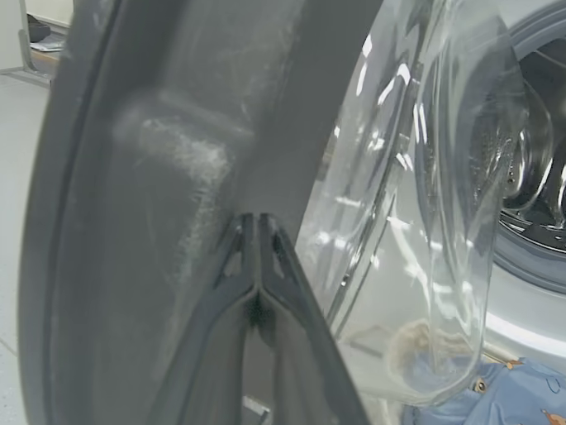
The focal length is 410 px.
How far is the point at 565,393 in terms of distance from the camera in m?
0.475

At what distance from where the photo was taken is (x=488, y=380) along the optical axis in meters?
0.491

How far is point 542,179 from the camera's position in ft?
2.544

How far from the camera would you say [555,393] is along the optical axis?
18.67 inches

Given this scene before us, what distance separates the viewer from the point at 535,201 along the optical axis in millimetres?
797

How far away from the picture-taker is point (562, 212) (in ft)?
2.560

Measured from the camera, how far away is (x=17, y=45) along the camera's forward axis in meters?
1.616

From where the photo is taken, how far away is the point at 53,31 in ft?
5.927
